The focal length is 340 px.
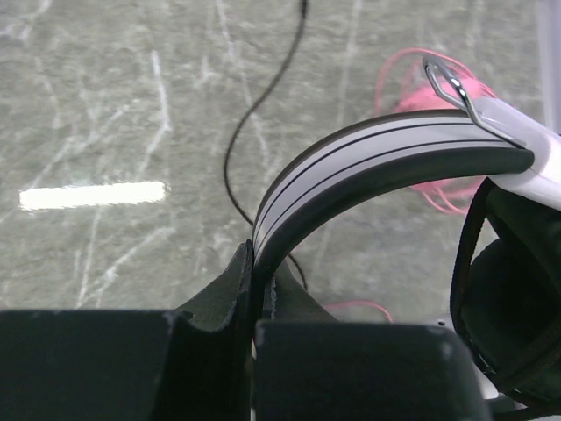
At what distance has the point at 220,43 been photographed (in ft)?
1.485

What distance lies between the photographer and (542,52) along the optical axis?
0.600m

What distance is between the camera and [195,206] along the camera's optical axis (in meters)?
0.444

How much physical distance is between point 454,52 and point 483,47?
60mm

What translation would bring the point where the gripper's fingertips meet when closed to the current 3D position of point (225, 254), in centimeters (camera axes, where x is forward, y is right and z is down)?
(30.4, -6.5, 3.8)

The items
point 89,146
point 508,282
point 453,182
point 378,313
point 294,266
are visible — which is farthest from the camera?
point 453,182

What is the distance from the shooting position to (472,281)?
0.181 m

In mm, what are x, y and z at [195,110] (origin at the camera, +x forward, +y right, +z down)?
(444, -108, -133)

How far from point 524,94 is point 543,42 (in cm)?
10.5

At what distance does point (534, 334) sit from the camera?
156mm

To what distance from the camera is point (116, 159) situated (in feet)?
1.374

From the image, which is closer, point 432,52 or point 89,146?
point 89,146

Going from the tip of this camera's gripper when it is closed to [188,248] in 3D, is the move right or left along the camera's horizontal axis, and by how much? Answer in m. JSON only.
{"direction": "left", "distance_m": 0.110}

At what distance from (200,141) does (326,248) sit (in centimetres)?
22.7

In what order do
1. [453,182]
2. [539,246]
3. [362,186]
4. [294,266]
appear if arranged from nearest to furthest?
[362,186] → [539,246] → [294,266] → [453,182]

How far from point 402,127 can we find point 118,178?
39.7 cm

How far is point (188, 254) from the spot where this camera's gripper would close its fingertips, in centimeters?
31.4

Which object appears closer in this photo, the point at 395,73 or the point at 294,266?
the point at 294,266

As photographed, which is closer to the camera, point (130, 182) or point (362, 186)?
point (362, 186)

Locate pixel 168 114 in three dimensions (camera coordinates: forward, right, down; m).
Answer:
(0.435, -0.141, -0.125)

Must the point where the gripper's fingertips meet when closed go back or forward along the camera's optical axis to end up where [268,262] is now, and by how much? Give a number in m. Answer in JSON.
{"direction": "back", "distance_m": 0.041}

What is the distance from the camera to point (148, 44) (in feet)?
1.408

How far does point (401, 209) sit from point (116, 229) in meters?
0.402

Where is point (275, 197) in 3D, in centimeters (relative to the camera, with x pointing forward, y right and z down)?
(11.2, -0.1, -0.5)

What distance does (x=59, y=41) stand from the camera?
403 millimetres

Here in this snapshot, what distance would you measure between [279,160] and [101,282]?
273mm

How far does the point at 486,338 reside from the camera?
0.572 feet
